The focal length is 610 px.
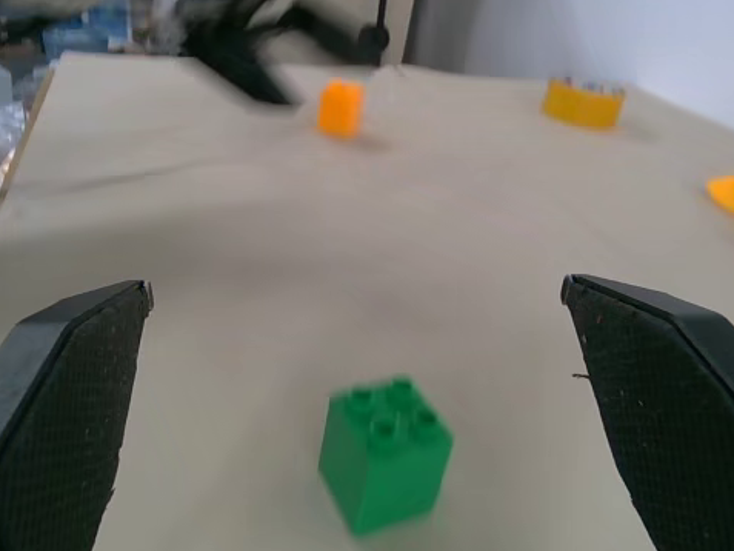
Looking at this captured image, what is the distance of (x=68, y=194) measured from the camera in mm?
384

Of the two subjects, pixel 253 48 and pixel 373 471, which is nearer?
pixel 373 471

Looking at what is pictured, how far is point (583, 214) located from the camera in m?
0.469

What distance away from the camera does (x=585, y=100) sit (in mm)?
680

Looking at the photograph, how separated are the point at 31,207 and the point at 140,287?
1.044 feet

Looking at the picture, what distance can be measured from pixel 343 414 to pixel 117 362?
0.125 metres

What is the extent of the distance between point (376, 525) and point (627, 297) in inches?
5.88

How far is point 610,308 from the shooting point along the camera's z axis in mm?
92

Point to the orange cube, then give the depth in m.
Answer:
(339,106), 0.527 m

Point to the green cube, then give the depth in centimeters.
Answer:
(387, 453), 19.4 centimeters

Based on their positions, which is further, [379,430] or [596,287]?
[379,430]

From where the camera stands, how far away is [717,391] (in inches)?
2.70

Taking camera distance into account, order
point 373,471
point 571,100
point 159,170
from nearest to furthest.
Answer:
point 373,471
point 159,170
point 571,100

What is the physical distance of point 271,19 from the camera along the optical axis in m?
0.343

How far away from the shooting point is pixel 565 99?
0.689 m

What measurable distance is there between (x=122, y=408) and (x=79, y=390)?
1.8cm

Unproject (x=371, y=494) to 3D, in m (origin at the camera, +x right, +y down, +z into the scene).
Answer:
(0.001, 0.070, 0.198)

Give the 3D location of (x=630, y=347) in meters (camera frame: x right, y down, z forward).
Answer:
(0.036, 0.010, 0.086)

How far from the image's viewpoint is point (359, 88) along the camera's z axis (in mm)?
530
